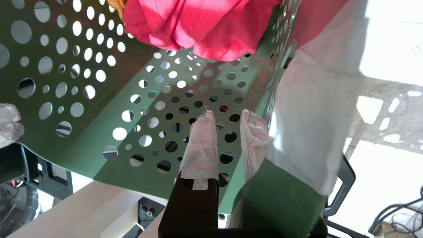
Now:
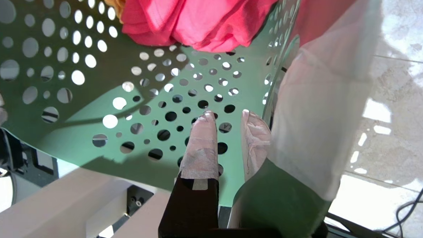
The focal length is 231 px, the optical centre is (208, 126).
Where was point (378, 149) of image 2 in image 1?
[404, 127]
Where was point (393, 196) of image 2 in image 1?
[417, 174]
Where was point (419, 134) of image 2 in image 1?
out of view
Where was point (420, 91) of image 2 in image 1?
out of view
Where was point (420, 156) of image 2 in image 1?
out of view
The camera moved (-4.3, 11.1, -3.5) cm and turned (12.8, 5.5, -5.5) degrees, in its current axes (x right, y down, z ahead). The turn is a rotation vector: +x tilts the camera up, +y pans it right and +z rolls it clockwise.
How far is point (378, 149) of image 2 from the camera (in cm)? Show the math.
In image 1: (404, 127)
Lens distortion: small
With the camera's turn undone = (404, 127) rotated by (-12.8, -5.5, 5.5) degrees = (371, 195)
Parallax in y = 195 - 149 = 46 px
Pixels from centre = 195 - 126 = 69 px
Depth = (focal length * move down - pixels from centre * move ahead) / parallax = (231 * 11.1 - 69 * (-3.5)) / 46 = (2564.1 - (-241.5)) / 46 = 2805.6 / 46 = 61.0 cm
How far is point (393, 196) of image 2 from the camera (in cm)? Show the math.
In image 1: (417, 174)
Lens distortion: small
With the camera's turn undone = (417, 174) rotated by (-12.8, -5.5, 5.5) degrees = (387, 245)
Parallax in y = 245 - 196 = 49 px
Pixels from centre = 245 - 126 = 119 px
Depth = (focal length * move down - pixels from centre * move ahead) / parallax = (231 * 11.1 - 119 * (-3.5)) / 49 = (2564.1 - (-416.5)) / 49 = 2980.6 / 49 = 60.8 cm
